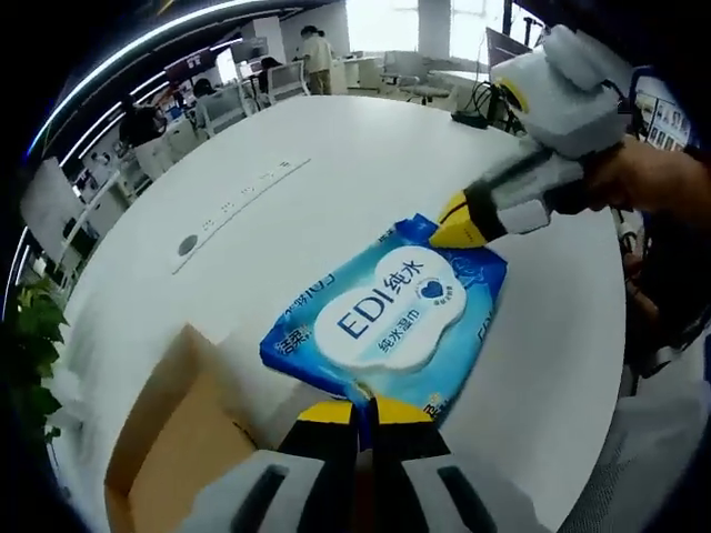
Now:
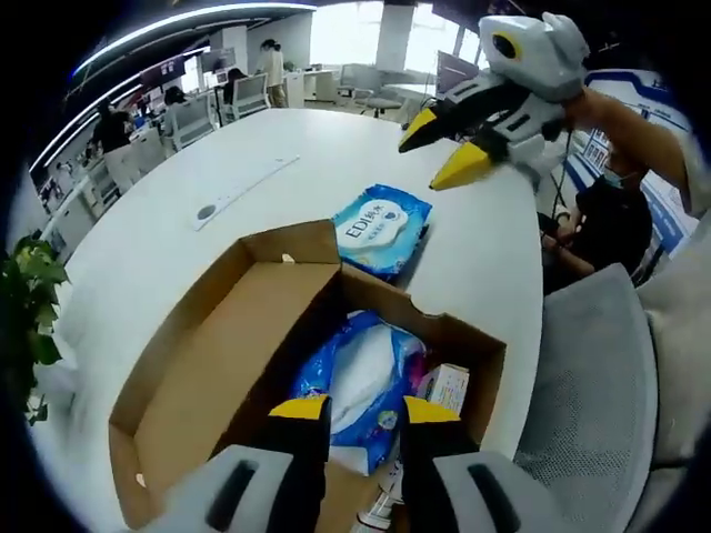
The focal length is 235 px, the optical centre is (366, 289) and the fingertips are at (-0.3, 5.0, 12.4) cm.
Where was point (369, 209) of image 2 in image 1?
[394, 268]
